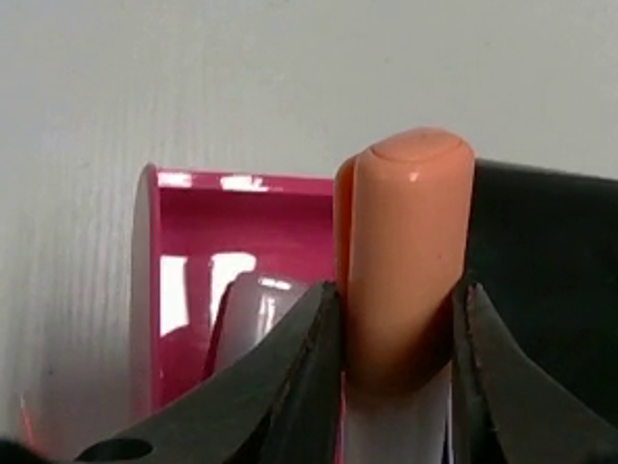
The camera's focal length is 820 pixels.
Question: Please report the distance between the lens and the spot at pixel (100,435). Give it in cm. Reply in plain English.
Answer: The z-distance from the camera to the spot at pixel (100,435) is 35.1 cm.

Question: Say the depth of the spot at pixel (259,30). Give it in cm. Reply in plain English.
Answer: The camera is separated from the spot at pixel (259,30) by 41.7 cm.

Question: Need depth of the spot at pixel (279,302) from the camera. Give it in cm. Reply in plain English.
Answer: The spot at pixel (279,302) appears at a camera distance of 23.2 cm.

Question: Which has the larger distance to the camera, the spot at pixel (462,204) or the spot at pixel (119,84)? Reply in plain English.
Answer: Between the spot at pixel (462,204) and the spot at pixel (119,84), the greater distance from the camera belongs to the spot at pixel (119,84).

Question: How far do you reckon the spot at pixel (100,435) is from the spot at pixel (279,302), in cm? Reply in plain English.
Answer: In the real scene, the spot at pixel (100,435) and the spot at pixel (279,302) are separated by 15.5 cm, point to point.

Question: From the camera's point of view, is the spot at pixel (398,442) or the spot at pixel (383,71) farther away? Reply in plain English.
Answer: Of the spot at pixel (383,71) and the spot at pixel (398,442), the one farther from the camera is the spot at pixel (383,71).

